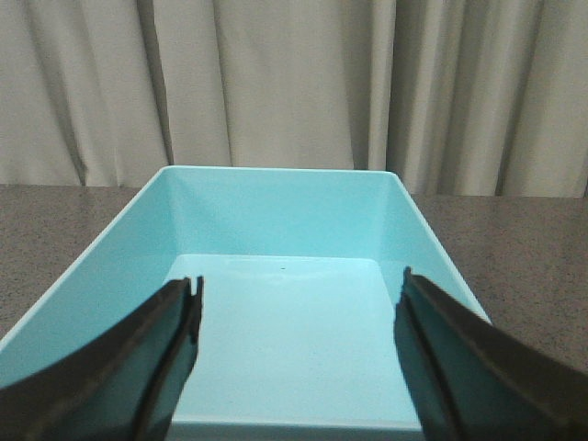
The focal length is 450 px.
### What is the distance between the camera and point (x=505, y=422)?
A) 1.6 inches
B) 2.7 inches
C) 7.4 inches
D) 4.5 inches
B

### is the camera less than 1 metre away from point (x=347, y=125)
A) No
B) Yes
B

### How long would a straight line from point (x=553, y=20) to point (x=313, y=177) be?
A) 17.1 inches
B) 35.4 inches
A

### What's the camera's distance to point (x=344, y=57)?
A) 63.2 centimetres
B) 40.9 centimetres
A

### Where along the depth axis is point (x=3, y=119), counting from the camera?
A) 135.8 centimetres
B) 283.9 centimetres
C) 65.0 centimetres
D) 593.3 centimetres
C

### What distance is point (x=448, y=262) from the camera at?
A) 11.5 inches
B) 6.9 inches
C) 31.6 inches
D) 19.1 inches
A

